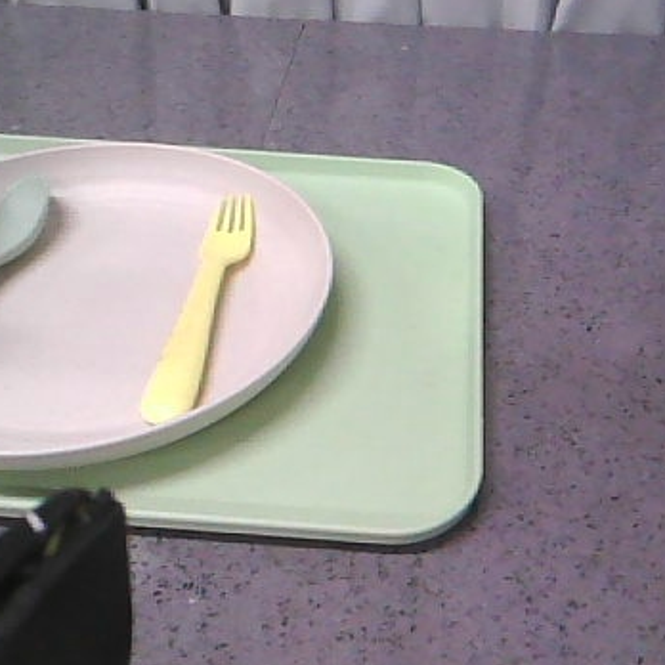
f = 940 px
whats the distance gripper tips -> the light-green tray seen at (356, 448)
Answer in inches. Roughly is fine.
11 in
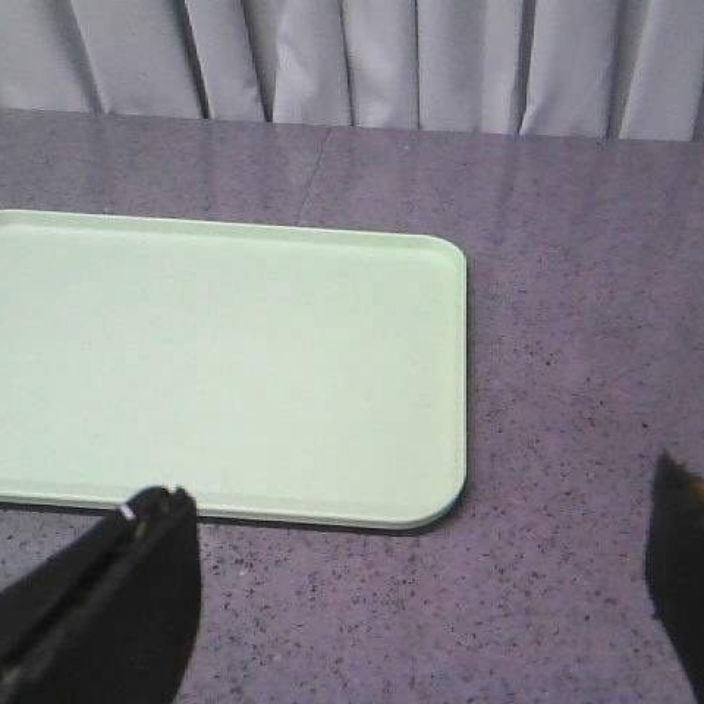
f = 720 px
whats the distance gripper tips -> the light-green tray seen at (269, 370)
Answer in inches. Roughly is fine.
13 in
